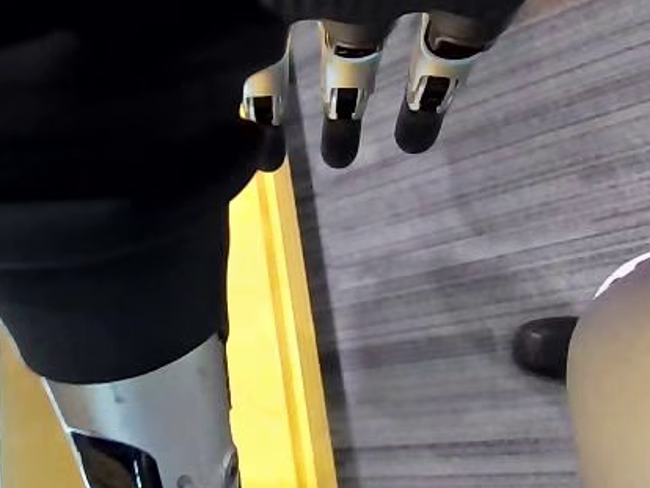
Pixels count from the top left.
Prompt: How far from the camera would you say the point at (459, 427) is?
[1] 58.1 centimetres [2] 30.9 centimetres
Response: [1] 58.1 centimetres

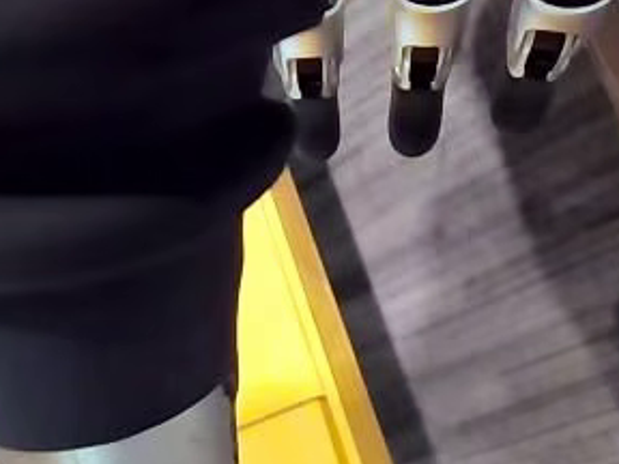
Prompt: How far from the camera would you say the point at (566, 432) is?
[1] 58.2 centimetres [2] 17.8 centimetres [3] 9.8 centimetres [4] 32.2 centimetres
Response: [1] 58.2 centimetres

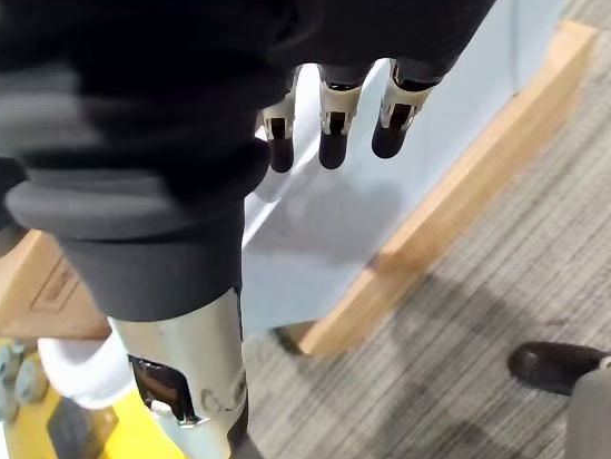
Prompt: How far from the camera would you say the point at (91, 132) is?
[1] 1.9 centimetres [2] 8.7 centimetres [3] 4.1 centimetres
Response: [3] 4.1 centimetres

